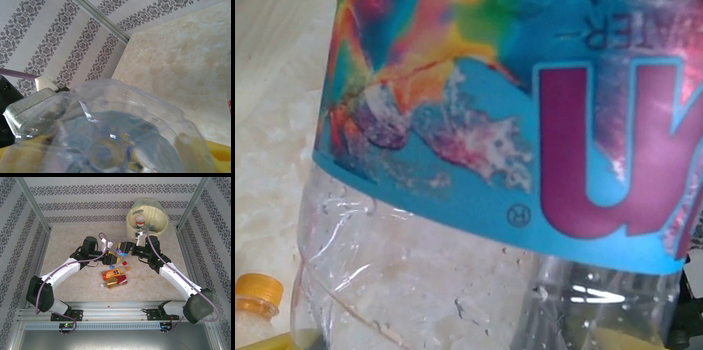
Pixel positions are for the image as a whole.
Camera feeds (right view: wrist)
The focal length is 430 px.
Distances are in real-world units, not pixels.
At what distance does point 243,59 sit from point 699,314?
0.420m

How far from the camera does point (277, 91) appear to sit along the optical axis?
40.5 cm

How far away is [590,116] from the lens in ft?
0.162

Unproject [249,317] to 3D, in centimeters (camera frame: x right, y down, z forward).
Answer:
(-13.6, 8.8, 25.2)

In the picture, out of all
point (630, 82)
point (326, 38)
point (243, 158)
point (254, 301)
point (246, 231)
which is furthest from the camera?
point (326, 38)

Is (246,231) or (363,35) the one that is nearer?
(363,35)

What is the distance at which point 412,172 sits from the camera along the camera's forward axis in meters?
0.055

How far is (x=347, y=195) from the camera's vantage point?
0.063 metres

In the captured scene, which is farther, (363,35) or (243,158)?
(243,158)

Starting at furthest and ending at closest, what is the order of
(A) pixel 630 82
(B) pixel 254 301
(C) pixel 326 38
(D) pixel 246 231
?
(C) pixel 326 38, (D) pixel 246 231, (B) pixel 254 301, (A) pixel 630 82

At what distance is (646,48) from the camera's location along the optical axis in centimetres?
4.8

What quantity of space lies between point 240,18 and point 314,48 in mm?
249

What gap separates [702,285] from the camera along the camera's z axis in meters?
0.393

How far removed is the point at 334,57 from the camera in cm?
6.4

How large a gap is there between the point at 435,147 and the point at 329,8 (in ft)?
1.769

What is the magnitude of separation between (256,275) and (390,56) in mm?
251

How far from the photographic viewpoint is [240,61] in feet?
0.876

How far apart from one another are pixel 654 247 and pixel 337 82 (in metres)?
0.049

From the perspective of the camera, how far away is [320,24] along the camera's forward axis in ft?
1.638

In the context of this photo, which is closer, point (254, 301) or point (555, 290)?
point (555, 290)

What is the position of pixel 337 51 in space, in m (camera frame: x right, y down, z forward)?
(-0.020, -0.018, 0.063)

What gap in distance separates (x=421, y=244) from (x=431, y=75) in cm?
2.2

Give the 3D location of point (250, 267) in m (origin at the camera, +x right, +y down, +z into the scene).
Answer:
(-0.160, 0.068, 0.301)
